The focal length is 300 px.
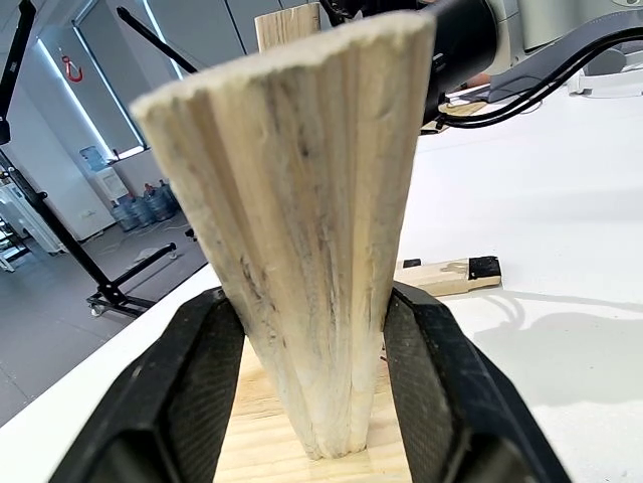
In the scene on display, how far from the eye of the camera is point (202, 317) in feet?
0.229

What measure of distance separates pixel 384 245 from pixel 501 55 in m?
0.199

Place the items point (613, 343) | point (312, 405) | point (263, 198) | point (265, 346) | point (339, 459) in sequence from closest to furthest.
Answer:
point (263, 198) → point (265, 346) → point (312, 405) → point (339, 459) → point (613, 343)

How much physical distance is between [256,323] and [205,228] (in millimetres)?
31

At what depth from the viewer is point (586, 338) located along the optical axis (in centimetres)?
22.2

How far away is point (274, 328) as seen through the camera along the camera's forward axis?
0.276ft

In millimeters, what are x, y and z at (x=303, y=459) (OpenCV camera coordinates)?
(-10, 113, 175)

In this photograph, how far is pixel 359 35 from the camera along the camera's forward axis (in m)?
0.049

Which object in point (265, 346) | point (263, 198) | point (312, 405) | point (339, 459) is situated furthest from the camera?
point (339, 459)

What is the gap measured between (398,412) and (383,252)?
0.131ft

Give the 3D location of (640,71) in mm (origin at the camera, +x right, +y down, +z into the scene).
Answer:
(735, -440, 680)

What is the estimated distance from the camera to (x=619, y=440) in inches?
6.56

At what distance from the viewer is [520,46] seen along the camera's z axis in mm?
188

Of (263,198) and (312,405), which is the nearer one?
(263,198)

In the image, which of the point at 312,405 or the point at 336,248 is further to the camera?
the point at 312,405

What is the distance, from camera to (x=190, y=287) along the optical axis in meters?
0.467

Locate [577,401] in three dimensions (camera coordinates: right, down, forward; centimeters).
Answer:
(16.0, 8.7, 19.0)

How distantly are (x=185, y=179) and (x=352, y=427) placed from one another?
129 millimetres

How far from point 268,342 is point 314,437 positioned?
8.0 centimetres

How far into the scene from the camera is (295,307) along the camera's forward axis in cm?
7.9

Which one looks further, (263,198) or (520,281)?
(520,281)

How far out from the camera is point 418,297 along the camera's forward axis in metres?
0.076
